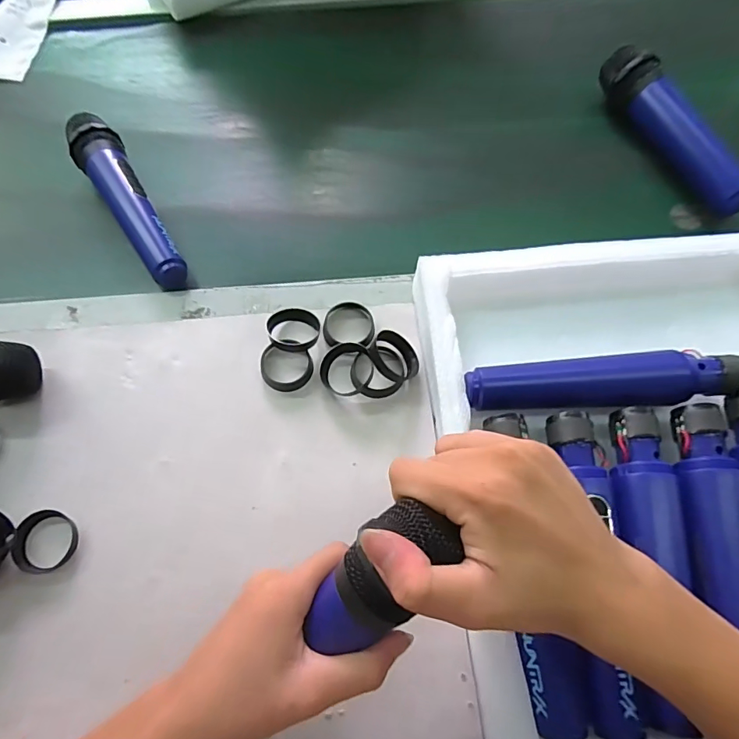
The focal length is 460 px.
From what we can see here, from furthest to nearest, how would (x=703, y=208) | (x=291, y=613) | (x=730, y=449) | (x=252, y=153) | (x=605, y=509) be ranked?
(x=252, y=153)
(x=703, y=208)
(x=730, y=449)
(x=605, y=509)
(x=291, y=613)

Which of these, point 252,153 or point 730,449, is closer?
point 730,449

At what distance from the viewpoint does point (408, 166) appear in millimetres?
581

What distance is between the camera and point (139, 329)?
39.3 centimetres

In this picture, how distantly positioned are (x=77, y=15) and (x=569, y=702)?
870 mm

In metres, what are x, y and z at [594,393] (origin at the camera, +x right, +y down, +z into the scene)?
(0.158, 0.020, 0.342)

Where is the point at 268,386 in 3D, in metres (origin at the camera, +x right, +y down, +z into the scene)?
(-0.083, 0.015, 0.372)

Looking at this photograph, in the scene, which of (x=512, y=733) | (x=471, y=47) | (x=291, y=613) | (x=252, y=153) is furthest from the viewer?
(x=471, y=47)

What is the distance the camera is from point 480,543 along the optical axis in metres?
0.193

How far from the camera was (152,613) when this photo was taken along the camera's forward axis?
0.974 feet

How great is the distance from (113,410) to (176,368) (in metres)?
0.060

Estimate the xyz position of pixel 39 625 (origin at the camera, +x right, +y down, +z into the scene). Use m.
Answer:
(-0.234, 0.181, 0.292)

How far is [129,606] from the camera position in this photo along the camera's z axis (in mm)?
299

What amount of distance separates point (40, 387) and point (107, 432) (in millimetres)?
76

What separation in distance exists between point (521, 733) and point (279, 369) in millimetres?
290

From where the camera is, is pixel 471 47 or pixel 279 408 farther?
pixel 471 47

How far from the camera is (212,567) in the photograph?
0.313m

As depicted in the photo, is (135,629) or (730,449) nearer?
(135,629)

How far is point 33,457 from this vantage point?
0.340 m

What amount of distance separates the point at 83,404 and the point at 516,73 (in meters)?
0.575

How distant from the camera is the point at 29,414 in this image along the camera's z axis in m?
0.360

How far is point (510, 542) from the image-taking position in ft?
0.630
